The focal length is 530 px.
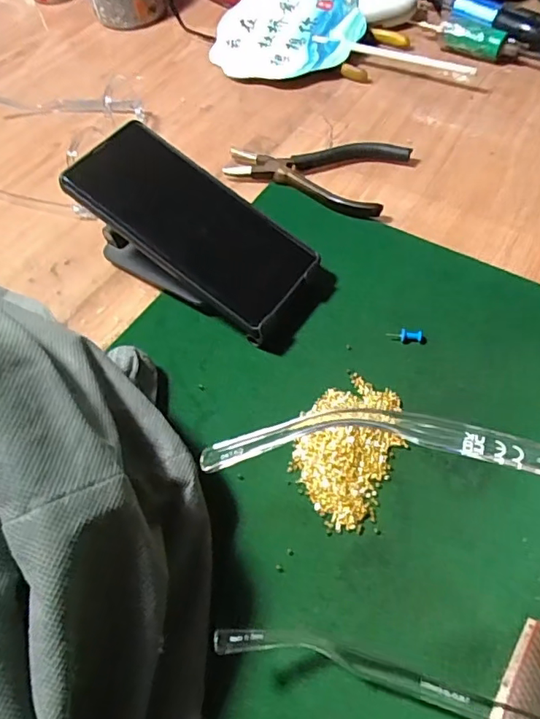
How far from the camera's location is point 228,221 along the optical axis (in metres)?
0.355

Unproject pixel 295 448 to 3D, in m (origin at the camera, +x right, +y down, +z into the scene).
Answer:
(0.014, 0.050, 0.303)

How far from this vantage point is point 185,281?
0.342 metres

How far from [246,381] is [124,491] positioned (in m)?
0.135

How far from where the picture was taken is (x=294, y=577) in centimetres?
27.2

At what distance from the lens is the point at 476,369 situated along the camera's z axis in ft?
1.055

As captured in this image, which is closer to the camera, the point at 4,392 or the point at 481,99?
the point at 4,392

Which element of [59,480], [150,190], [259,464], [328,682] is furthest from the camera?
[150,190]

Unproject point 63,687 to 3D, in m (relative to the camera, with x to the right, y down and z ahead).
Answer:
(-0.070, 0.112, 0.188)

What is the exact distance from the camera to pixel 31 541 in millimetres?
190

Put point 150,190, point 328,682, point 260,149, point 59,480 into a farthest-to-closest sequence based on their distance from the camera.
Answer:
1. point 260,149
2. point 150,190
3. point 328,682
4. point 59,480

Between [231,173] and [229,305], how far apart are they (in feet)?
0.509

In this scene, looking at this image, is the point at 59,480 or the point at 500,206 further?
the point at 500,206

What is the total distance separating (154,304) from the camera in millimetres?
375

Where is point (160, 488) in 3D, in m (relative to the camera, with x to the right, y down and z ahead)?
(-0.053, 0.062, 0.263)

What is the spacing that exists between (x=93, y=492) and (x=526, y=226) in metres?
0.345

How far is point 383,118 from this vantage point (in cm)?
46.4

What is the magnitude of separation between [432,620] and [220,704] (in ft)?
0.346

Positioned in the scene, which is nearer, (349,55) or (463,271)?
(463,271)

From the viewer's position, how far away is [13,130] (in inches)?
19.98

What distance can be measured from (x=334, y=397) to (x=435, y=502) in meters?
0.080

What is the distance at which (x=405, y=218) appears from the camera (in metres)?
0.395
